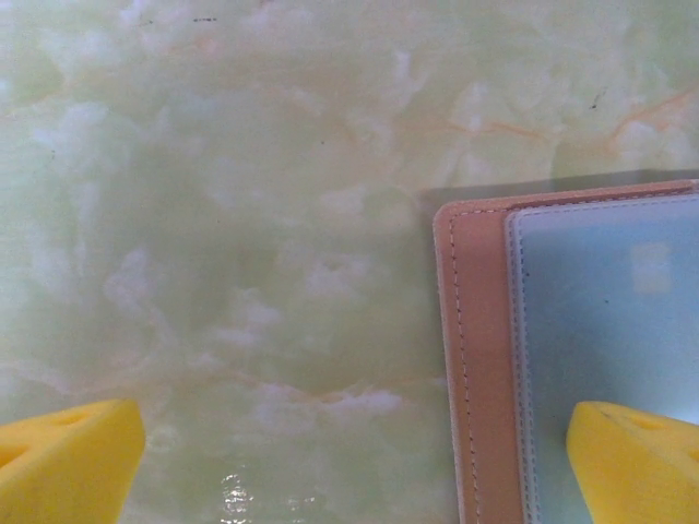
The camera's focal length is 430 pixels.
Query: From the camera, how far is the spot at (107, 331), in cm?
Result: 10.4cm
Query: Along the viewing direction, how far away is the spot at (481, 115), in cm?
Result: 10.4cm
Query: How far apart are the spot at (262, 216) and the spot at (413, 212) in real space, point to point, in cm?
Result: 3.6cm
